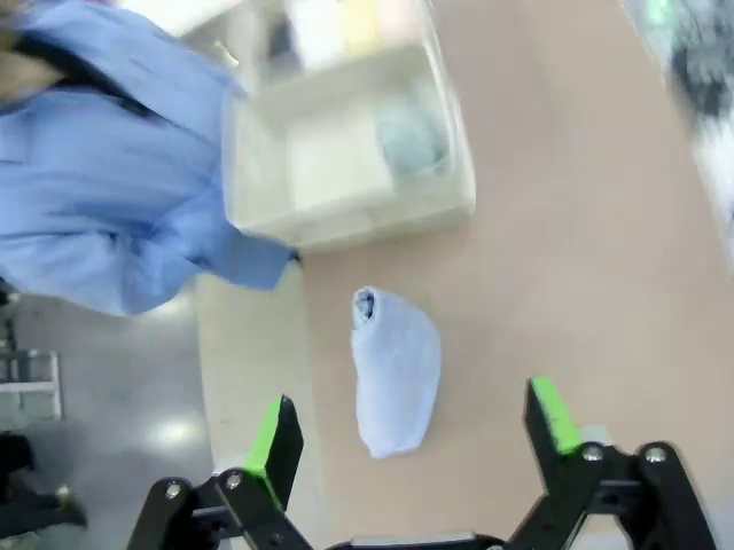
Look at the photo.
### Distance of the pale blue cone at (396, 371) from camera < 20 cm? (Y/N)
N

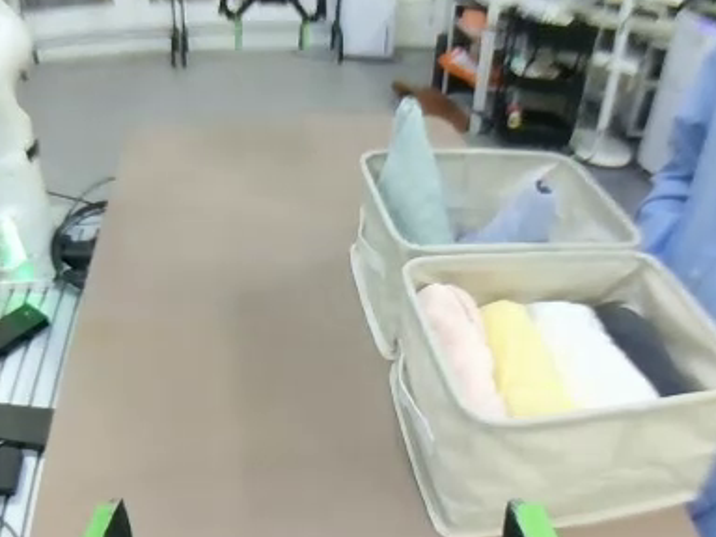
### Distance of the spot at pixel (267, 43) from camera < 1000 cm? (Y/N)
Y

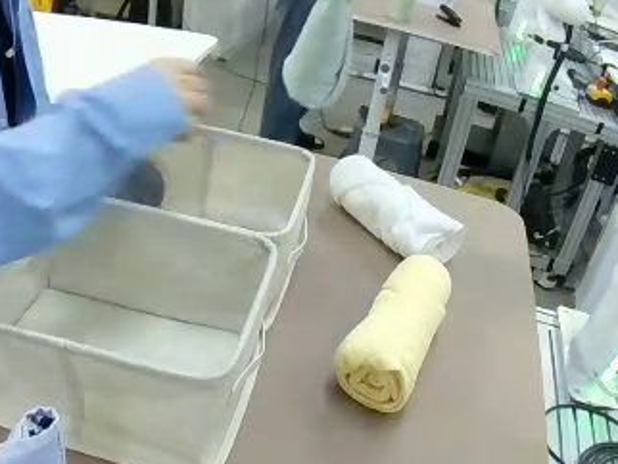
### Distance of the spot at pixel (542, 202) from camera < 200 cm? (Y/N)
N

